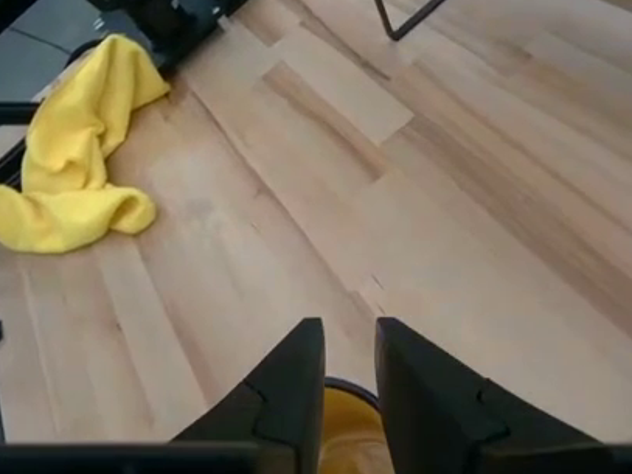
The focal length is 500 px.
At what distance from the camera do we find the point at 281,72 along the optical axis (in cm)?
52.8

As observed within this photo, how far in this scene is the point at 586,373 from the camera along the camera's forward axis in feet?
0.960

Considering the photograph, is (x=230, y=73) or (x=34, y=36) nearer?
(x=230, y=73)

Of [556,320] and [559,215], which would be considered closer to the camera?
[556,320]

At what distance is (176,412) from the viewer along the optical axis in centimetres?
39.1

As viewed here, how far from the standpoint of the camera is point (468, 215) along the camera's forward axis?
1.212 feet

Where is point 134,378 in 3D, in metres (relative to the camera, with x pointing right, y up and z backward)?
(-0.154, -0.120, -0.423)

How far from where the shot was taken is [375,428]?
1.023 feet

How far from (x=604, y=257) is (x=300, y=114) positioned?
0.953 feet

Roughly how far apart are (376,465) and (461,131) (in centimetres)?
25.6

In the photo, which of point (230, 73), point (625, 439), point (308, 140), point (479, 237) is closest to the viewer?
point (625, 439)

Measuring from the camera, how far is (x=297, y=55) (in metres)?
0.532

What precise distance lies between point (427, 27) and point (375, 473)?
38.3 centimetres

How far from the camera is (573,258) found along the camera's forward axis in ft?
1.068

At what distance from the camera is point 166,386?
405 mm

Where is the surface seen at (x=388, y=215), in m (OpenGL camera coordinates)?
(0.057, 0.017, -0.396)

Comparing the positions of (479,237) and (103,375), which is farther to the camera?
(103,375)

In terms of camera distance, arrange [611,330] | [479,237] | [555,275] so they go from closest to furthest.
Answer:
[611,330] → [555,275] → [479,237]

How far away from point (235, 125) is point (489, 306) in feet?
1.036

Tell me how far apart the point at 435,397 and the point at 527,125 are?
360mm

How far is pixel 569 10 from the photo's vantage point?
1.370ft

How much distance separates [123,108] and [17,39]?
1.610ft

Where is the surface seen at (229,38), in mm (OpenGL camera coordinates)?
(-102, 233, -599)
